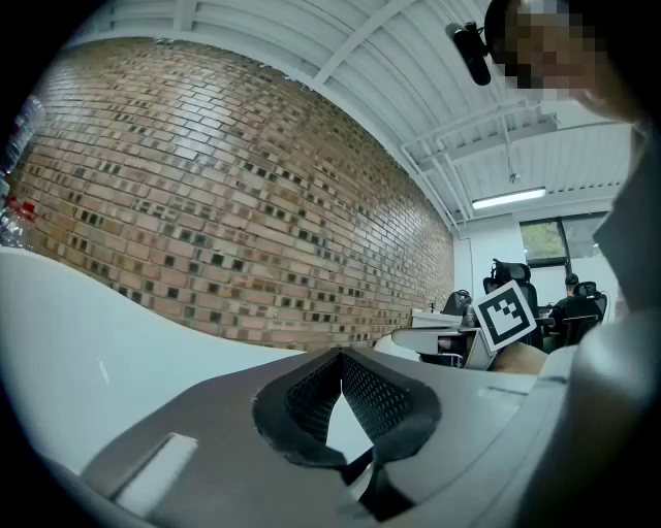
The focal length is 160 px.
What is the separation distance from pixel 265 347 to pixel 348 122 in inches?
70.04

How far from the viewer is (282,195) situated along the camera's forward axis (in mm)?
743

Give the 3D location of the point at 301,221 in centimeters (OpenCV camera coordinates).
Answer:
(-16.9, -22.9, 80.0)

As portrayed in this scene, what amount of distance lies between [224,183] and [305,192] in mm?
418

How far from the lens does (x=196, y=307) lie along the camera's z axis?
496 millimetres

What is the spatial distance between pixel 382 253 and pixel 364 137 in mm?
1101

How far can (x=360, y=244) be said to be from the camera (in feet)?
3.448

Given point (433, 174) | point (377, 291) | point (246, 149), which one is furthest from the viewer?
point (433, 174)

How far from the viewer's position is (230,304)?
0.580 meters

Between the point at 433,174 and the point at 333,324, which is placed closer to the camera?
the point at 333,324

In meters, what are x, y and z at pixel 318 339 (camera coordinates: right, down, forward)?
(-0.080, 0.422, 0.814)

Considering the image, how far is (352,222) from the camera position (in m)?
1.021

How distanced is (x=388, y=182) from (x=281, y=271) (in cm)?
130.7

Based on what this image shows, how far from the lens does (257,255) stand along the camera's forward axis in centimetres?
66.3

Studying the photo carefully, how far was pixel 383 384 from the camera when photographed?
0.061 meters

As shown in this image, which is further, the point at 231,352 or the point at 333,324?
the point at 333,324

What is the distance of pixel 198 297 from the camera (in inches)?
19.92
